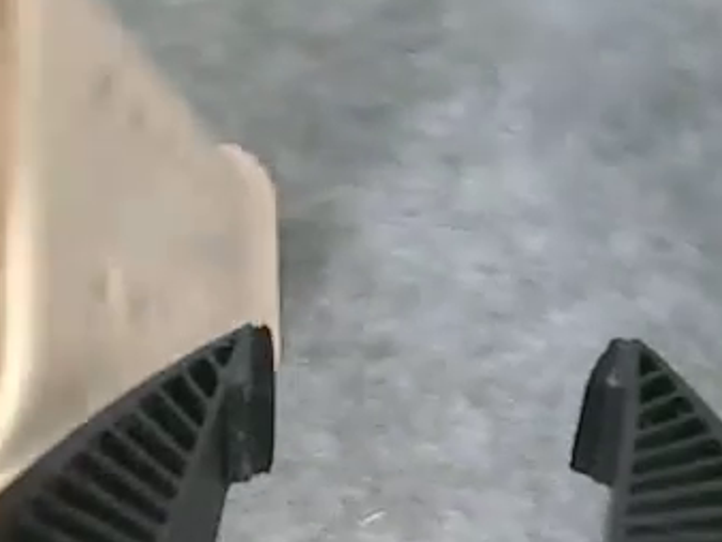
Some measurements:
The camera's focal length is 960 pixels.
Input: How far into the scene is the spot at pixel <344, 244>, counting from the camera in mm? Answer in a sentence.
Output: The spot at pixel <344, 244> sits 254 mm from the camera.
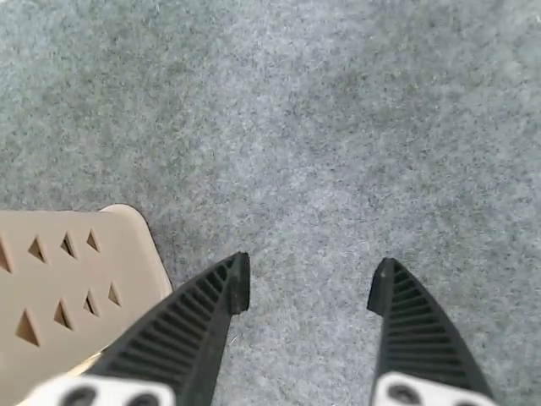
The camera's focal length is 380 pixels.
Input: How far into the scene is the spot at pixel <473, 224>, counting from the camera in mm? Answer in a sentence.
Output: The spot at pixel <473, 224> sits 188 mm from the camera.
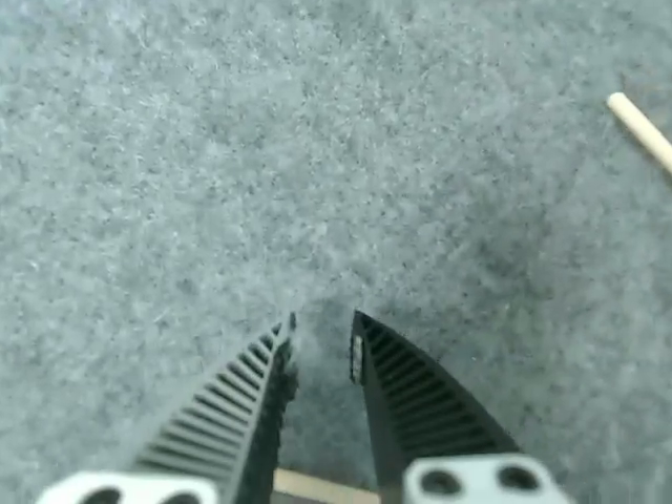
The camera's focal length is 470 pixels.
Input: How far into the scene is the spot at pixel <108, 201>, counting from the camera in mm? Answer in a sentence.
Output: The spot at pixel <108, 201> sits 138 mm from the camera.
